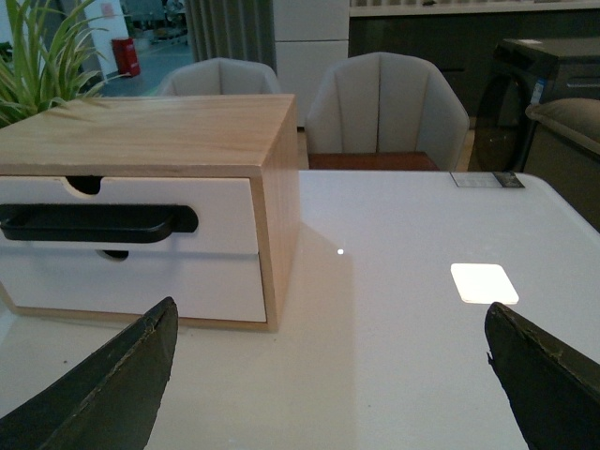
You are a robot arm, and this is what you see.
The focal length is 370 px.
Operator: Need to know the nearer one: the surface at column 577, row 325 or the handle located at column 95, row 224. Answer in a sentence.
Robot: That's the handle located at column 95, row 224.
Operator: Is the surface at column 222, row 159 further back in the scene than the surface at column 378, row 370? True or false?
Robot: False
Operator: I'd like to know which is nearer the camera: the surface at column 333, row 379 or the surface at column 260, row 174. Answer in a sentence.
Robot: The surface at column 260, row 174 is closer to the camera.
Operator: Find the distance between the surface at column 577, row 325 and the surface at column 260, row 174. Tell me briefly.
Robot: Just about 42.7 centimeters.
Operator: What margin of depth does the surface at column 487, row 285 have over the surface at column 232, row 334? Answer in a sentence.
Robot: Depth difference is 7.5 centimeters.
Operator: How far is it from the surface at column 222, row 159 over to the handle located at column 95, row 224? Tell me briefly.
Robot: Straight line: 13.0 centimeters.
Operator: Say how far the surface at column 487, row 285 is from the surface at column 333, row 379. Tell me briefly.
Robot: Roughly 26.8 centimeters.
